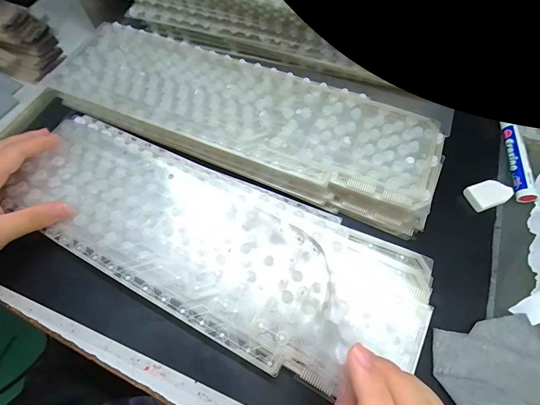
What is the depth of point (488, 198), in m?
0.296
